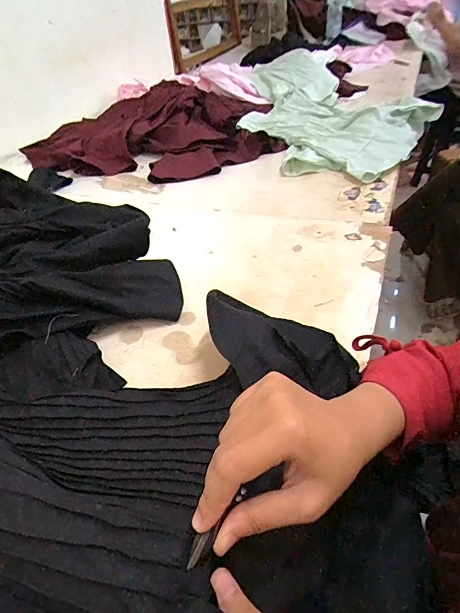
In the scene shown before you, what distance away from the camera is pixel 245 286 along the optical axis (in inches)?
23.94

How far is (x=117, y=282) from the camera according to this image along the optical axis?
1.871 ft

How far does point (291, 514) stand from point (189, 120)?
1129 mm

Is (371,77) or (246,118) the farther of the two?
(371,77)

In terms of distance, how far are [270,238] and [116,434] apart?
470 mm

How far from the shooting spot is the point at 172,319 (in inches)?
22.51

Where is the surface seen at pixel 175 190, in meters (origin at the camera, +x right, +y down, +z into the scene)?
(-0.127, -0.272, 0.885)

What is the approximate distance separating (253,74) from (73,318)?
126.1 centimetres

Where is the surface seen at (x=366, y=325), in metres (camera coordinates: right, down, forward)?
(0.186, 0.026, 0.518)

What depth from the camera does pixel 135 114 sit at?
1138mm

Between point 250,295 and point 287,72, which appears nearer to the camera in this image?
point 250,295

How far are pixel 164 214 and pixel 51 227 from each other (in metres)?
0.226

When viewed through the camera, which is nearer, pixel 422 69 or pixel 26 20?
pixel 26 20

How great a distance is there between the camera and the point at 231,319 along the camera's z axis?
45.0 cm

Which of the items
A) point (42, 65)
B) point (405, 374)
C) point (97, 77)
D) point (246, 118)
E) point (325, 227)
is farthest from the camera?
point (97, 77)

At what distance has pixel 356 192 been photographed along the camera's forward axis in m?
0.814

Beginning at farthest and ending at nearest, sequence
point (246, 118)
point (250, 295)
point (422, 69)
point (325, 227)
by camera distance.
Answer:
1. point (422, 69)
2. point (246, 118)
3. point (325, 227)
4. point (250, 295)

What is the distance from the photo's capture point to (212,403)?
379mm

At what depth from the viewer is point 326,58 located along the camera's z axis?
4.294 ft

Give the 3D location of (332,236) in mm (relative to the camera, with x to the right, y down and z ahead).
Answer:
(188, -128, 692)

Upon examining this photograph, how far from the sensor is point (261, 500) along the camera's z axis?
21.0 centimetres

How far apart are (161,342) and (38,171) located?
71.2cm

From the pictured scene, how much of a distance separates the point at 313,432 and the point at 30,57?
1506 millimetres
